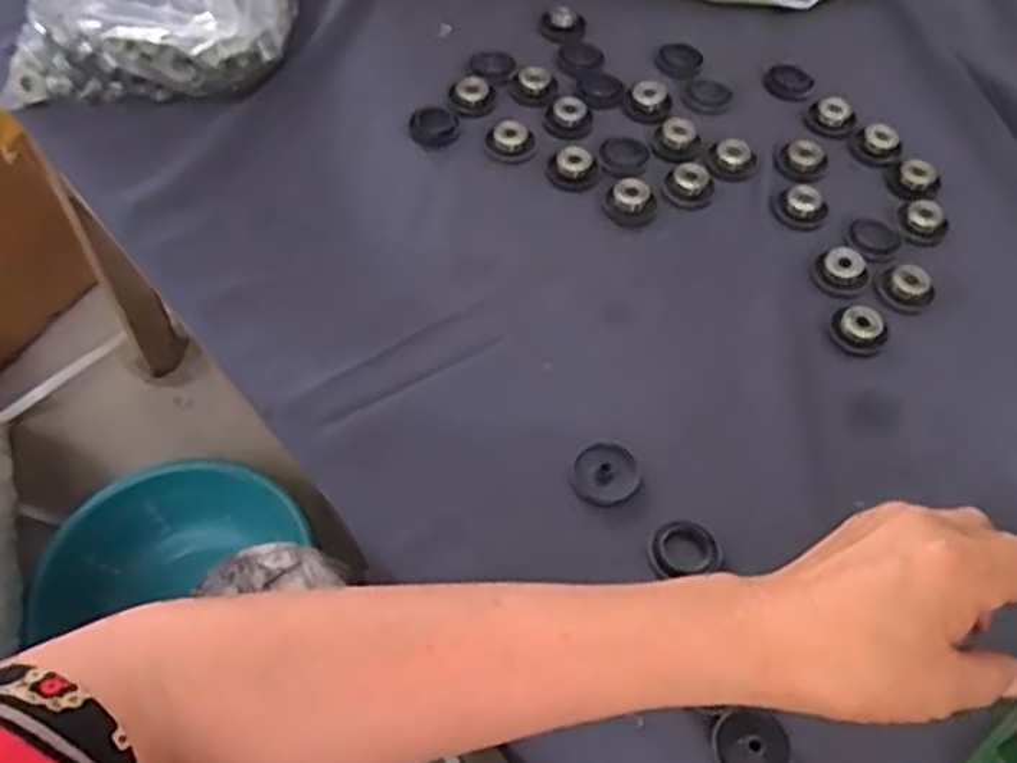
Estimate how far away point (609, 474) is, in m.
0.46
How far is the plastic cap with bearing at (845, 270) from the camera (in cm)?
53.7
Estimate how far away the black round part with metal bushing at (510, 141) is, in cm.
59.2
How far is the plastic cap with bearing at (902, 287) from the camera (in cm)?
53.3
